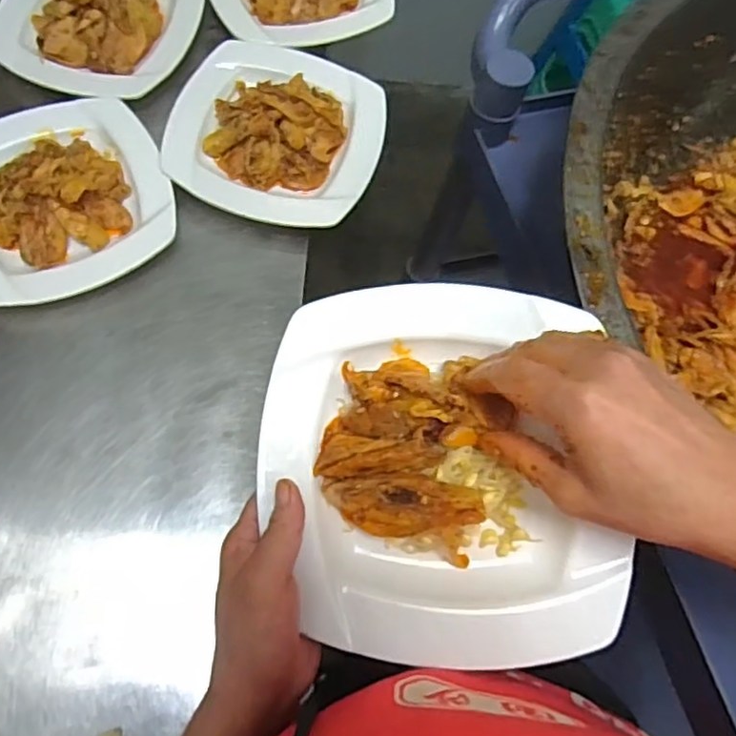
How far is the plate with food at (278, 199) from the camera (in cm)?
61.9
